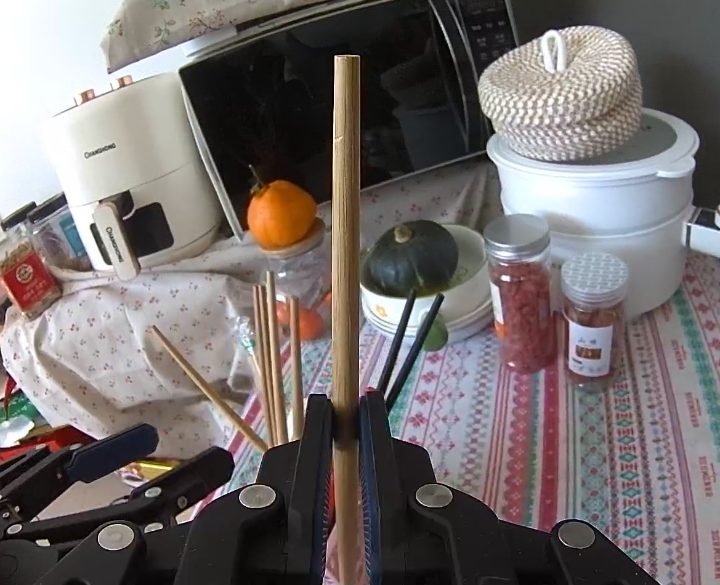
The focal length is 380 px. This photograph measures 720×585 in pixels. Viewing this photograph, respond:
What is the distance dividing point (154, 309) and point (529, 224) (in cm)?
53.6

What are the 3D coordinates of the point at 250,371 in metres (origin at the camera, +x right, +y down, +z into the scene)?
(-0.176, 0.129, 0.715)

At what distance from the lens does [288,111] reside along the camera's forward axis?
1.804ft

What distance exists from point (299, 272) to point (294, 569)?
48.9cm

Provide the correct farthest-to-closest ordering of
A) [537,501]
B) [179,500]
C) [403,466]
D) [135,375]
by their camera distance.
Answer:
[135,375] → [537,501] → [179,500] → [403,466]

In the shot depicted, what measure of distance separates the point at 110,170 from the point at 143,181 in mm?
55

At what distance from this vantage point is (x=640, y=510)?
0.271 meters

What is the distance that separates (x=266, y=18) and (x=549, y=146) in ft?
1.214

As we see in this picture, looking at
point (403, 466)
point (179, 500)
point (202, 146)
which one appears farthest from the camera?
point (202, 146)

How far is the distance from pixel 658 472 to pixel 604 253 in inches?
8.12

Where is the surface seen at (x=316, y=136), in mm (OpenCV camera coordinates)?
(-57, -207, 576)

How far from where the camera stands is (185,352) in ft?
2.248

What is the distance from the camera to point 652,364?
381 mm

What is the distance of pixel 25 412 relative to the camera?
67.2 centimetres

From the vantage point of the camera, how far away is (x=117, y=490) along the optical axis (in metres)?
0.806

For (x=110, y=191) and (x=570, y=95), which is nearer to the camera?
(x=570, y=95)

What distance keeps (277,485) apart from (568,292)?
32.2 cm

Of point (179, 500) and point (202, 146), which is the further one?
point (202, 146)

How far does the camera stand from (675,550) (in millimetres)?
230

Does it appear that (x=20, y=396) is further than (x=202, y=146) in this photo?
Yes

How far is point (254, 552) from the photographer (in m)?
0.070

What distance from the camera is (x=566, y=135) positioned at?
347mm

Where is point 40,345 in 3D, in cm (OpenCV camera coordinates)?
(-53.6, 9.3, 62.5)
